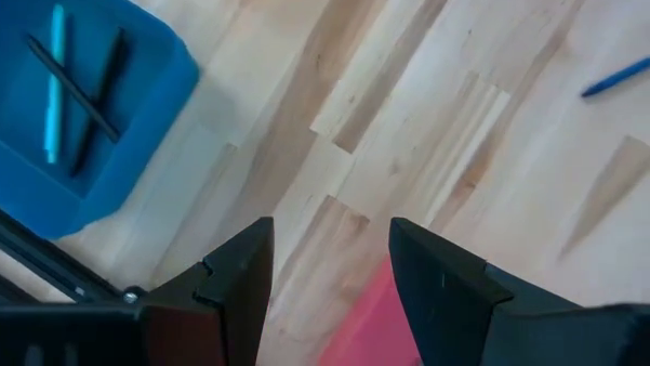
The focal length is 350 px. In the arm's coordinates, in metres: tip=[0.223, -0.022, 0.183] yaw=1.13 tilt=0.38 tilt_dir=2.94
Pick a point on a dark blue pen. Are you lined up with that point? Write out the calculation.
Dark blue pen: pixel (618, 77)
Spot straight below the gripper: (340, 201)
Offset right in the image ≈ 0.226 m
Offset up in the image ≈ 0.101 m
Image right, in the arm's axes = (cos(yaw), sin(yaw)) = (cos(1.13), sin(1.13)) = (0.427, 0.904)
Image up, in the arm's axes = (-sin(yaw), cos(yaw)) = (-0.904, 0.427)
Move = offset right · image right + offset up · image up = 0.226 · (0.427, 0.904) + 0.101 · (-0.904, 0.427) = (0.005, 0.247) m
Goal = tip + move = (0.223, -0.022) + (0.005, 0.247) = (0.228, 0.225) m
Length of the move = √(0.005² + 0.247²) = 0.247 m
Lined up (within 0.02 m)? 0.247 ≥ 0.02, so no
